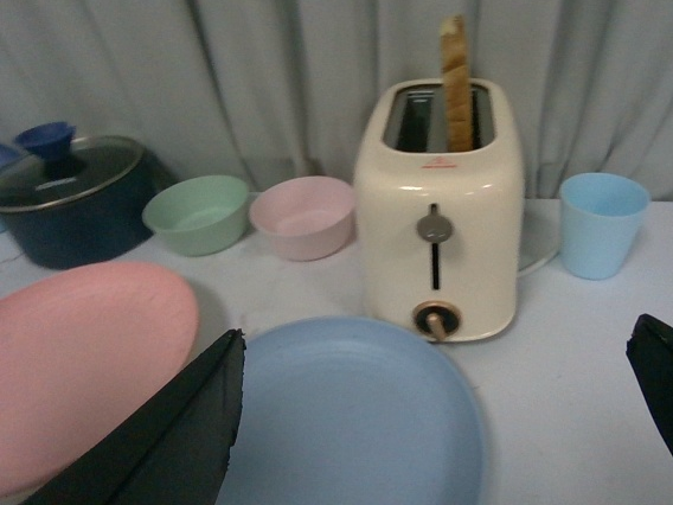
**Suppose a robot must pull the pink plate seen at (x=96, y=336), not push it, so it lines up with the image centre. Which side of the pink plate seen at (x=96, y=336) should the gripper hold, right or left?
a. left
b. right**
b. right

**Would a gripper nudging the toaster straight to the image's closest side edge push it right or left?
a. right
b. left**
a. right

**To centre the pink plate seen at (x=96, y=336) by extending the frame, which side should I extend, right or left?
a. right
b. left**
b. left

